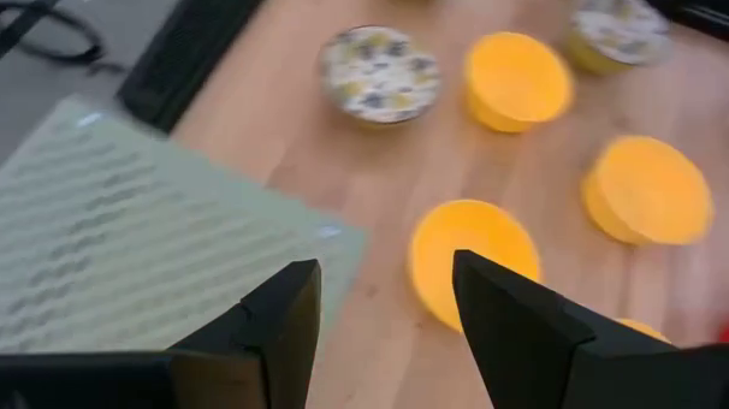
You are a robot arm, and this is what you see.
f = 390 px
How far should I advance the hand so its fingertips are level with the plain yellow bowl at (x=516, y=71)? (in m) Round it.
The plain yellow bowl at (x=516, y=71) is 0.38m ahead.

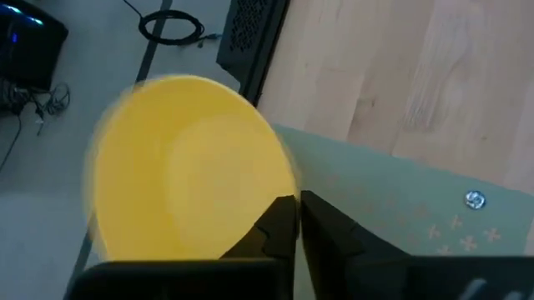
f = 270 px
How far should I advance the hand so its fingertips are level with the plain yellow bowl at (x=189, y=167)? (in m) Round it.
The plain yellow bowl at (x=189, y=167) is 0.05m ahead.

